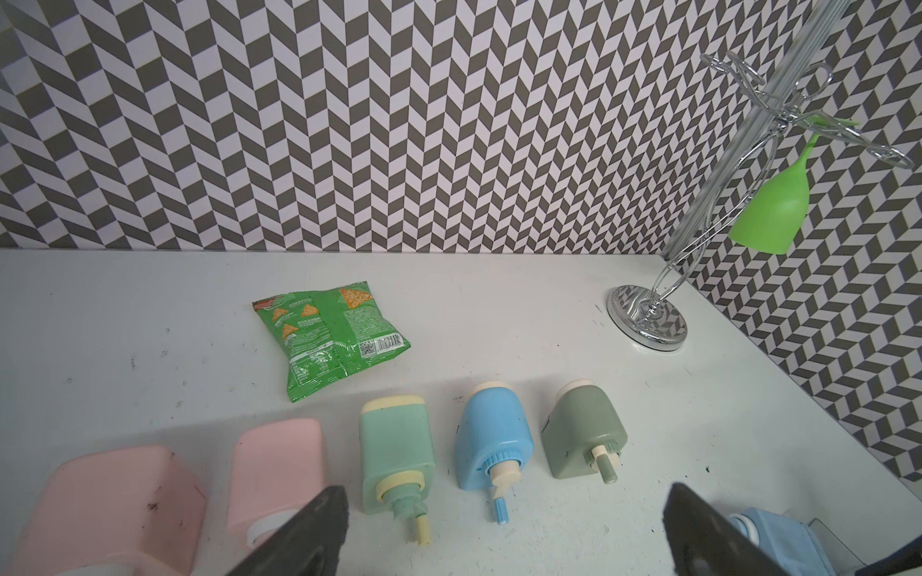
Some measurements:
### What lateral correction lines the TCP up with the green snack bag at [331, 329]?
left 6.8 inches

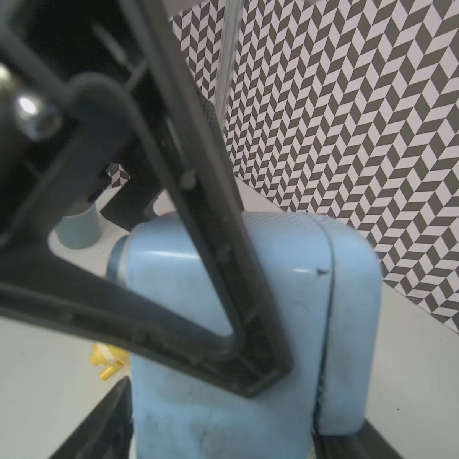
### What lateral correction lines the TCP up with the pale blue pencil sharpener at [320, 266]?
right 0.8 inches

